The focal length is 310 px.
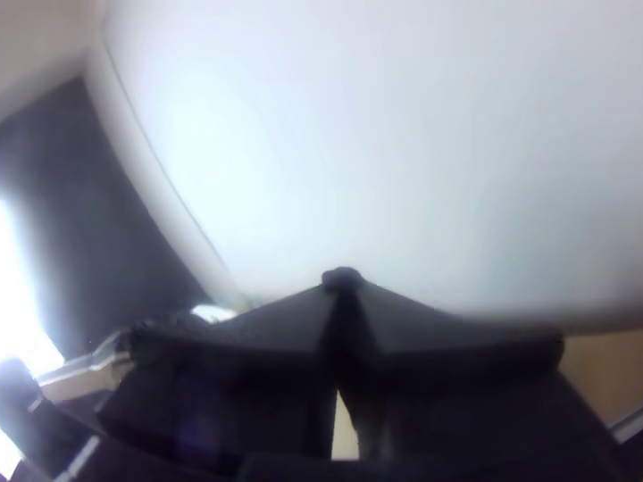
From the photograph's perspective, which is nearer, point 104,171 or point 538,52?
point 538,52

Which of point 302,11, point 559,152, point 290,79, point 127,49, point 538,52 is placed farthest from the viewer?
point 127,49

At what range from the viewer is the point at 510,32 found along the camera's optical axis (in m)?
0.273

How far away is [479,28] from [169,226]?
1.507 meters

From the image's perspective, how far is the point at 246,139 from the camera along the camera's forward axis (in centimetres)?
67.3

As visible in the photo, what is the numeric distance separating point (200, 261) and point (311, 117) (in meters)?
1.115

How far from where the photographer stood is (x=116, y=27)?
66.4cm

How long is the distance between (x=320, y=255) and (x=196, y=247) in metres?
0.782

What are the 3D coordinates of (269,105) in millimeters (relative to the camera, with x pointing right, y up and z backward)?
(-110, 270, -573)

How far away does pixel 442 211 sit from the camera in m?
0.522

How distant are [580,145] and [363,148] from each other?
371mm

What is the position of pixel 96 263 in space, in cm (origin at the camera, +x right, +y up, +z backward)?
(-119.4, -16.0, -129.8)

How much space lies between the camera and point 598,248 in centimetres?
37.8

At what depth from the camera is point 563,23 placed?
0.220m

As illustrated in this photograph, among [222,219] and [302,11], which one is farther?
[222,219]

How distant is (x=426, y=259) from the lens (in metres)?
0.618

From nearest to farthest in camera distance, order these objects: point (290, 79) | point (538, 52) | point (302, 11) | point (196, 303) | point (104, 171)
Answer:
point (538, 52) < point (302, 11) < point (290, 79) < point (104, 171) < point (196, 303)

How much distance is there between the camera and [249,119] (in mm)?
627

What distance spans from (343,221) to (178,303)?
139.6 cm

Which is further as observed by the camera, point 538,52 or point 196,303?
point 196,303

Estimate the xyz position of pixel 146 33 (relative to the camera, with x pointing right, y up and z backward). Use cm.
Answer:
(-51.5, 55.6, -61.1)

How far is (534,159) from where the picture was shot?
0.367 metres

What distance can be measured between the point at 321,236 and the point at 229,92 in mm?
405
